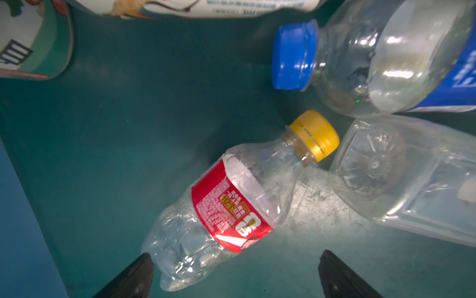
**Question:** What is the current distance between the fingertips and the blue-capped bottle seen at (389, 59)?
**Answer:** 11.9 centimetres.

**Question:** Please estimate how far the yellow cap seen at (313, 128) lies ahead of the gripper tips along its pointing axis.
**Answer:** 3.2 centimetres.

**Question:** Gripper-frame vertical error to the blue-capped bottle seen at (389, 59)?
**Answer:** 9.3 centimetres up.

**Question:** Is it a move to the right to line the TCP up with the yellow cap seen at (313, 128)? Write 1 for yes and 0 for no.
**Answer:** 1

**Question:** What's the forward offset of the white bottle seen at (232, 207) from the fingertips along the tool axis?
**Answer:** 1.8 centimetres.

